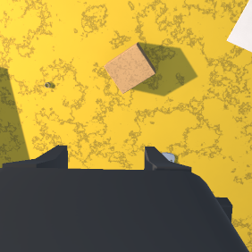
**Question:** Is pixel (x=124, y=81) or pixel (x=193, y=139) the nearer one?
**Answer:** pixel (x=124, y=81)

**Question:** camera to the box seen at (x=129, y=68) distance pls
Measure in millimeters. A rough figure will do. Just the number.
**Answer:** 384

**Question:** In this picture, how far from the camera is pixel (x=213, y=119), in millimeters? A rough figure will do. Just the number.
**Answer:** 444

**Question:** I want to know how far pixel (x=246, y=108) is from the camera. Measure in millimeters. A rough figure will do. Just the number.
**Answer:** 430

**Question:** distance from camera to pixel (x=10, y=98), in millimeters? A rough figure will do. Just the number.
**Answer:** 468

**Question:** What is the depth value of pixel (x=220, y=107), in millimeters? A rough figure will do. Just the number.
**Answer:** 434

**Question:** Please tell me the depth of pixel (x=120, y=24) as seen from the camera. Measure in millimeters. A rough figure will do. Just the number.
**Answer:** 394

